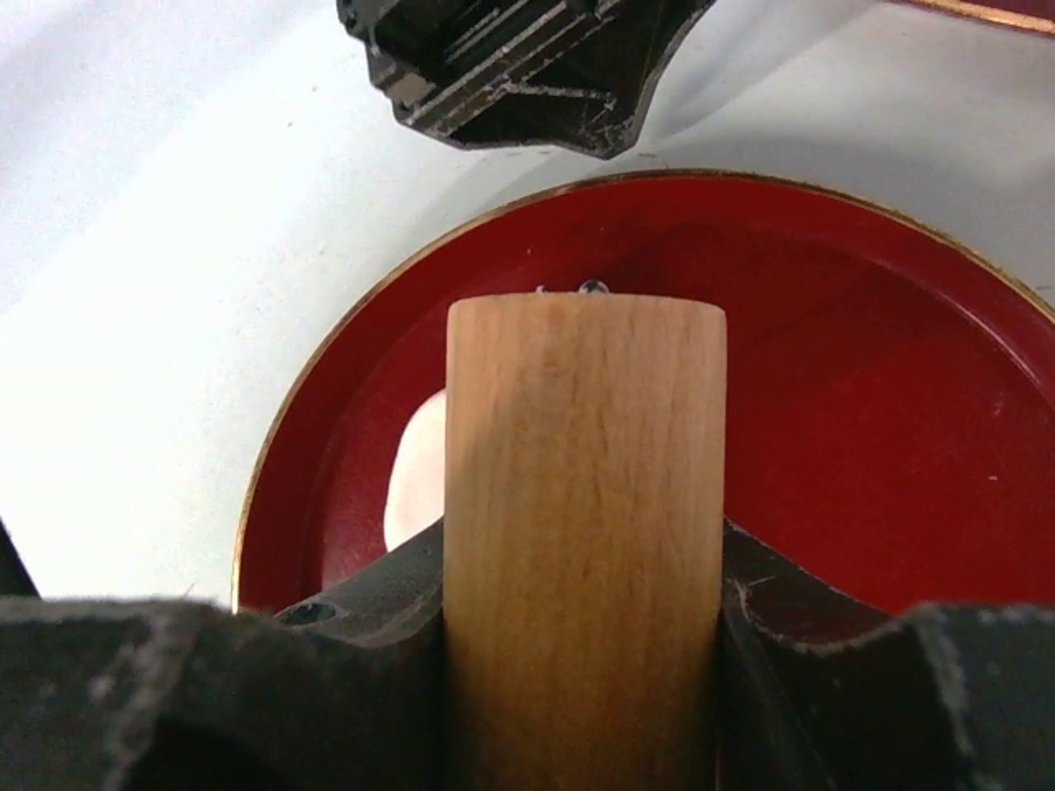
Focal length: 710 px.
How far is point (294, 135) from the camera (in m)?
0.258
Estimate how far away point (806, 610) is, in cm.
7.6
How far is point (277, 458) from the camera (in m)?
0.244
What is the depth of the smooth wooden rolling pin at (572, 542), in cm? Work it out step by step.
Real span ≈ 3.2 cm
Edge pixels: (445, 540), (719, 545)
Span in the image = √((719 − 445)² + (545 − 540)²) = 274 px
Distance from the camera = focal length × real span ÷ span in the image = 710 × 3.2 ÷ 274 = 8.3 cm
